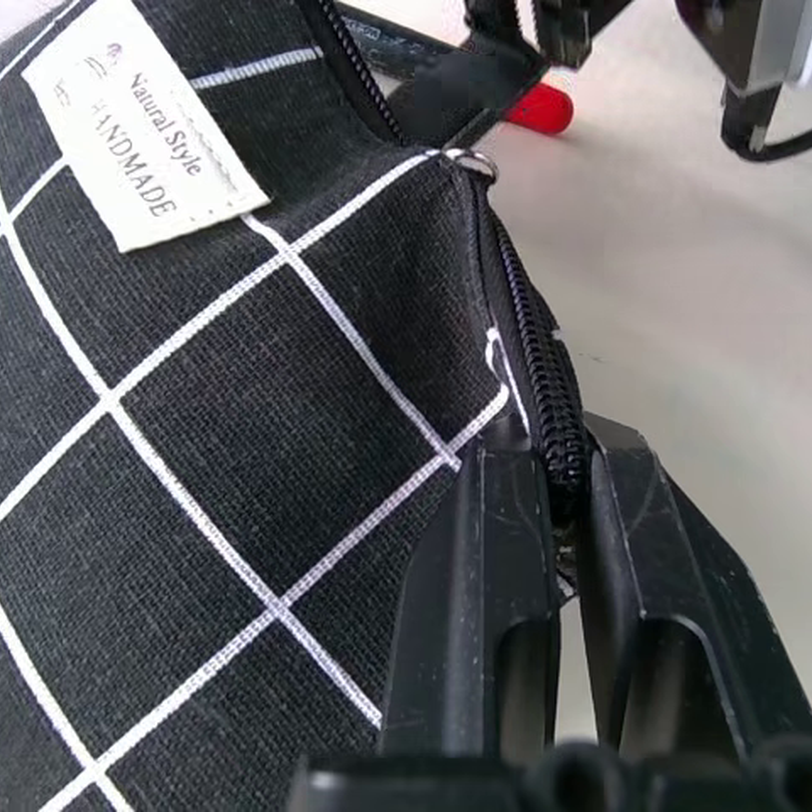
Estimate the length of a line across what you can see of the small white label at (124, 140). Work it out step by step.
True size ≈ 2.6 cm
Opposite edges: (74, 175), (194, 93)
Size in pixels = sqrt((194 - 74)^2 + (175 - 93)^2) = 145 px
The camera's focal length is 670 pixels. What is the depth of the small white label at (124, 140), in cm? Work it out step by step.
Depth = focal length * true size / size in pixels = 670 * 2.6 / 145 = 12.0 cm
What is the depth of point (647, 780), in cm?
4.7
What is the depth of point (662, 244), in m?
0.23
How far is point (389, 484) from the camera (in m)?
0.10
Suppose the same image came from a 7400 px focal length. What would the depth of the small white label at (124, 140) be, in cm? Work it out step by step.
Depth = focal length * true size / size in pixels = 7400 * 2.6 / 145 = 132.7 cm
